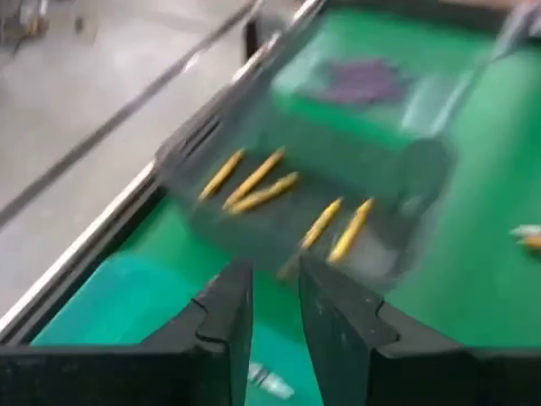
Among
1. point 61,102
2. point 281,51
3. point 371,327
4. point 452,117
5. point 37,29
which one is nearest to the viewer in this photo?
point 371,327

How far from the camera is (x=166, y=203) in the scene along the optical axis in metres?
0.345

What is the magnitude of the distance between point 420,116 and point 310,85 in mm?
132

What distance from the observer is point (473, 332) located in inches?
10.75

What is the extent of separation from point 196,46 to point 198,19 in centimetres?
32.7

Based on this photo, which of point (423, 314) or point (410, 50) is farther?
point (410, 50)

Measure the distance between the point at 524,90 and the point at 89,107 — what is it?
6.109ft

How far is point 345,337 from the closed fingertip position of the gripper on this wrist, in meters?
0.043

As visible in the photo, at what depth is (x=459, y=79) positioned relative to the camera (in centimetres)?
45.9

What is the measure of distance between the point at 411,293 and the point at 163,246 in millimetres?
207

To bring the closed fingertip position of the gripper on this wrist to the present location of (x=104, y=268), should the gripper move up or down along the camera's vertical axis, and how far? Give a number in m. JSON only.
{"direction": "down", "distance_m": 0.023}

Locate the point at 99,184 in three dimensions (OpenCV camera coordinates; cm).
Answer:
(-71.7, -7.8, 147.9)

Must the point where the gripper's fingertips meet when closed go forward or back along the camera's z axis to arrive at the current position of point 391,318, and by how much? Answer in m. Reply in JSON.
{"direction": "back", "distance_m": 0.041}

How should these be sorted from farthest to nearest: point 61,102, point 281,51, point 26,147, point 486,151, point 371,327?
point 61,102 → point 26,147 → point 281,51 → point 486,151 → point 371,327

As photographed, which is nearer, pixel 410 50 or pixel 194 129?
pixel 194 129

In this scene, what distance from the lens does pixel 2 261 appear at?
4.122 feet

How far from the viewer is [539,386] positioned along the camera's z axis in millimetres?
38

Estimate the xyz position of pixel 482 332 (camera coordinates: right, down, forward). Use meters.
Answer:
(0.153, 0.093, 0.273)

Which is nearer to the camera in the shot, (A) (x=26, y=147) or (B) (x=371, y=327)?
(B) (x=371, y=327)

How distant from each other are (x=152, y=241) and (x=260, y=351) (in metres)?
0.135

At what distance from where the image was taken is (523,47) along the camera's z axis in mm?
499

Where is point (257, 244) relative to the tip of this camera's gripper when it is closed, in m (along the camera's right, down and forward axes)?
(-0.011, 0.009, 0.148)

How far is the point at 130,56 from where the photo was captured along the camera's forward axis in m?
2.081

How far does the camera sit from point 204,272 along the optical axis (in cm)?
30.1

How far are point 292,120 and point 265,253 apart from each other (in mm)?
144

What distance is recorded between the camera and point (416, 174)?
0.306 meters

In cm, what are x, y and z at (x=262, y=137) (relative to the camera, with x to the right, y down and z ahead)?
(-1.0, -6.7, 37.5)
